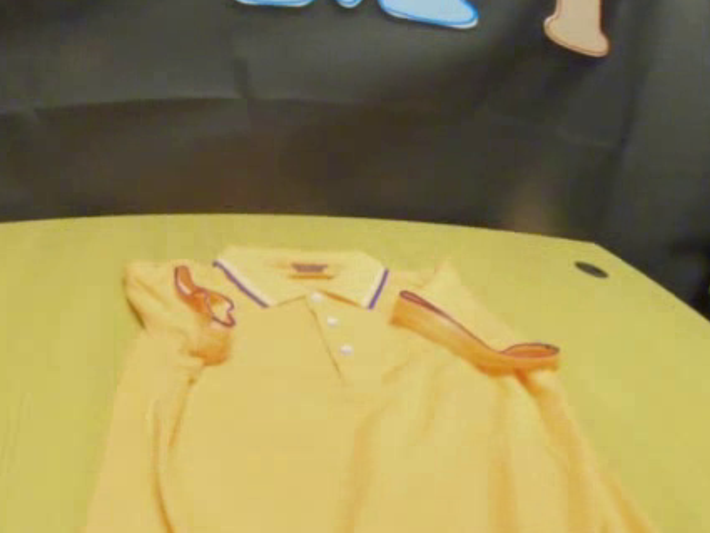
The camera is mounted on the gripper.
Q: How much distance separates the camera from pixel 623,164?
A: 95.6 centimetres
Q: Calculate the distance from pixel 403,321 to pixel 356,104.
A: 45.2 centimetres
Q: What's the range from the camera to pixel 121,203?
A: 75.4 centimetres
